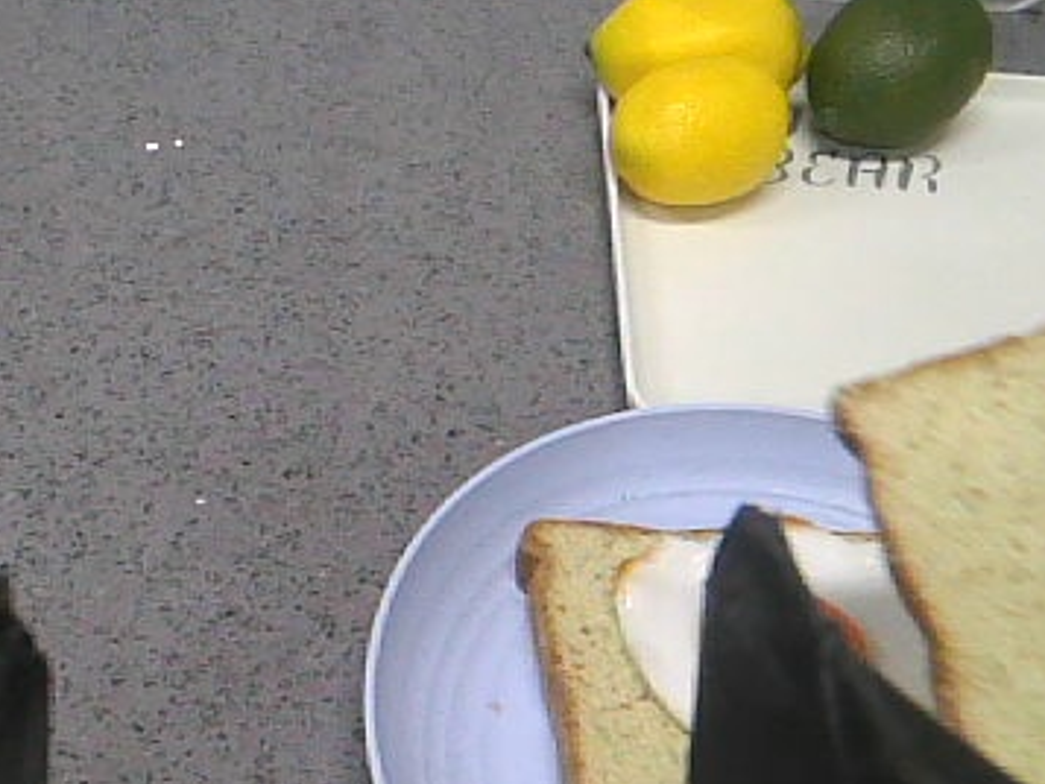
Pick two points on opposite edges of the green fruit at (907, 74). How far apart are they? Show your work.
Real span ≈ 6.2 cm
Edges: (842, 9), (949, 117)
Span in pixels = sqrt((949 - 842)^2 + (117 - 9)^2) = 152 px
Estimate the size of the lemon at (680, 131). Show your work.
Real span ≈ 6.6 cm
Edges: (610, 131), (785, 131)
Span in pixels = 785 - 610 = 175 px
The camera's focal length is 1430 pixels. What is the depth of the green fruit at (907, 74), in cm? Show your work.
Depth = focal length * real span / span in pixels = 1430 * 6.2 / 152 = 58.3 cm
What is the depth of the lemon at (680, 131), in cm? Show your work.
Depth = focal length * real span / span in pixels = 1430 * 6.6 / 175 = 53.9 cm
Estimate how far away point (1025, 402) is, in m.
0.272
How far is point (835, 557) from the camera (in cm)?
38.7
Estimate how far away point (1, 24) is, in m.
0.669
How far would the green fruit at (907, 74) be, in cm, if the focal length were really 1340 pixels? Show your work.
Depth = focal length * real span / span in pixels = 1340 * 6.2 / 152 = 54.7 cm
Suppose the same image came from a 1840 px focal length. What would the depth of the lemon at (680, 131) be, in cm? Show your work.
Depth = focal length * real span / span in pixels = 1840 * 6.6 / 175 = 69.4 cm
